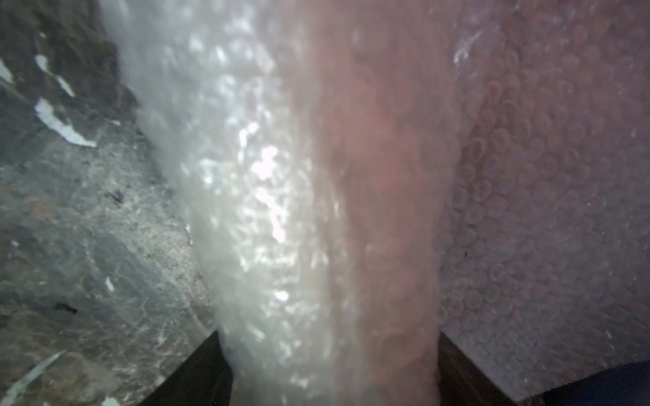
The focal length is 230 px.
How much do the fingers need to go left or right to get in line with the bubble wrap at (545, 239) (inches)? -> 4.8 inches to the right.
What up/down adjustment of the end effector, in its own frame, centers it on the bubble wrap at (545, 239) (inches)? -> 0.7 inches up.
